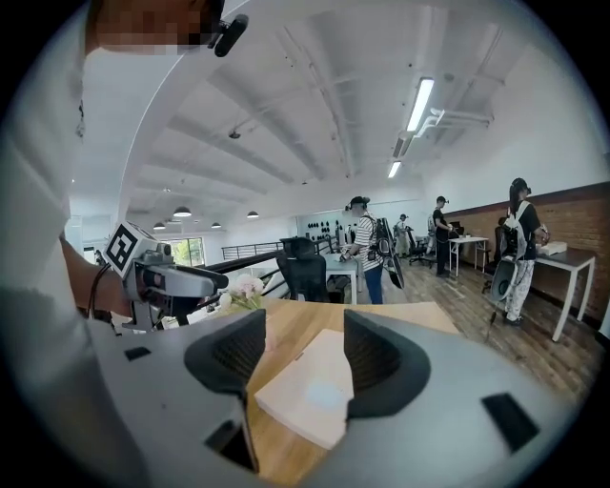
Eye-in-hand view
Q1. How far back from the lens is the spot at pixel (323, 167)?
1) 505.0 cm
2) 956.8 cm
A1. 1)

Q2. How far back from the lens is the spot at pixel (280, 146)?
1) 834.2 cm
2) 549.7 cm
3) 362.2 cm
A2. 3)

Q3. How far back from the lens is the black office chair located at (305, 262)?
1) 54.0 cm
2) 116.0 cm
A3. 2)

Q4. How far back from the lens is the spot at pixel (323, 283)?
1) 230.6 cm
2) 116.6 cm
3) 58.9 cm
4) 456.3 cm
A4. 2)

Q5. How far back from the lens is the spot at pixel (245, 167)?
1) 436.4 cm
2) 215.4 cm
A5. 1)

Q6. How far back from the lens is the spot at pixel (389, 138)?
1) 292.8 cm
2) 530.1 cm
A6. 1)

